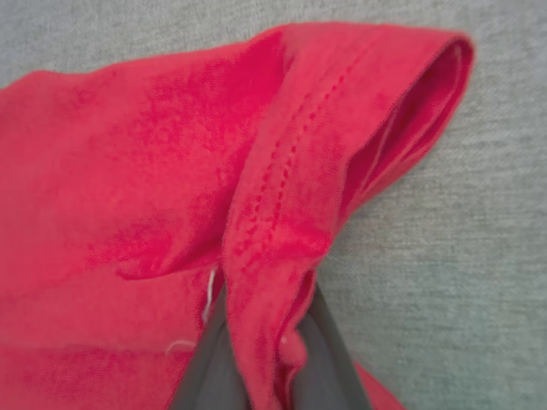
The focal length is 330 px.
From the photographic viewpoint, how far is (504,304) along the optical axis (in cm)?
7.7

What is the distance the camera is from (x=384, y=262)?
0.085 metres

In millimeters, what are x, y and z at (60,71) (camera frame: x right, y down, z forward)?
(-81, -51, 122)

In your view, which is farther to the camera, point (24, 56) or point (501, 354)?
point (24, 56)

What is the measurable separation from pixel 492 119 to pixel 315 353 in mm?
67

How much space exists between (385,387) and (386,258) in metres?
0.033

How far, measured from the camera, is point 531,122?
0.250 ft

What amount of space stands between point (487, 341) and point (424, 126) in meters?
0.052

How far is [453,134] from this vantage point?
81 millimetres

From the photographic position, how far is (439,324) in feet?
0.264

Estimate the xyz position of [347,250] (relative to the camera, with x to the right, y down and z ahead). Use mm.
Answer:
(19, 12, 88)

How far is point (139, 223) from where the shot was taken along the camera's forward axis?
9.8 cm

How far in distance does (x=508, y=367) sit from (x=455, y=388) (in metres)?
0.013

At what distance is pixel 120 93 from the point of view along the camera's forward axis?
10.2 cm

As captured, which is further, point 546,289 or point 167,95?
point 167,95

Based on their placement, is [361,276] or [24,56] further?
[24,56]

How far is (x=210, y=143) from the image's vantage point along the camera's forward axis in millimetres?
95
